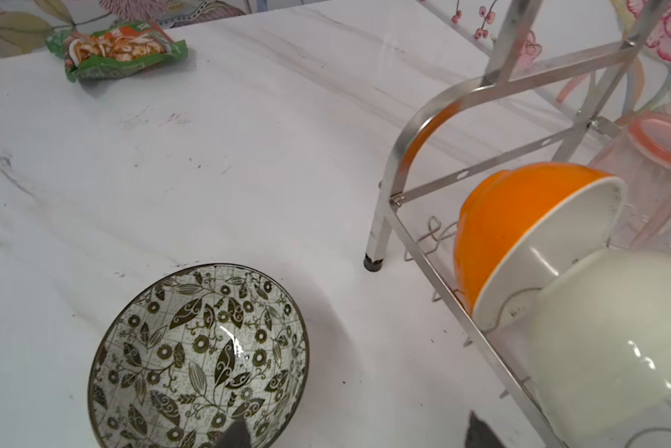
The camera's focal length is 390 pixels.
Which edge of the photo, right or left, is the patterned bowl at pixel (203,354) farther from?
=> right
If the photo were rotated 180 degrees, which side would the orange bowl at pixel (539,214) end up on, right or left?
=> left
